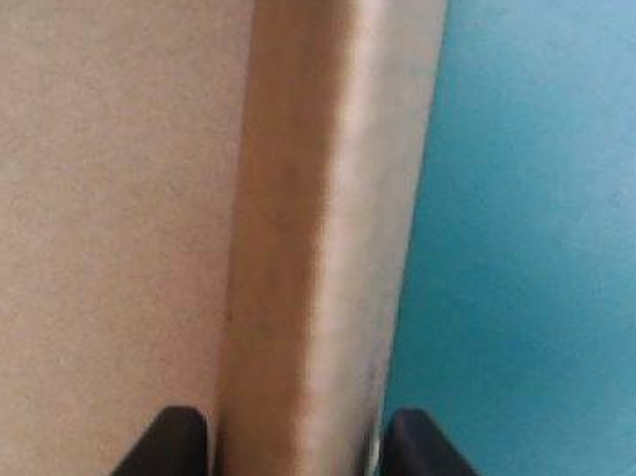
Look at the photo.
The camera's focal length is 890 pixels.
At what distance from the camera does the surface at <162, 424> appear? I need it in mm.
Around 110 mm.
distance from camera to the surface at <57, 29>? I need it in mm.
Around 154 mm.
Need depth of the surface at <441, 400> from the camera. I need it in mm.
Around 163 mm.
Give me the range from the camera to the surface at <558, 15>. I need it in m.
Around 0.152 m.
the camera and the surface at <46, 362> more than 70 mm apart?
Yes.
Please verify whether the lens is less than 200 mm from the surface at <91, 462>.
Yes.
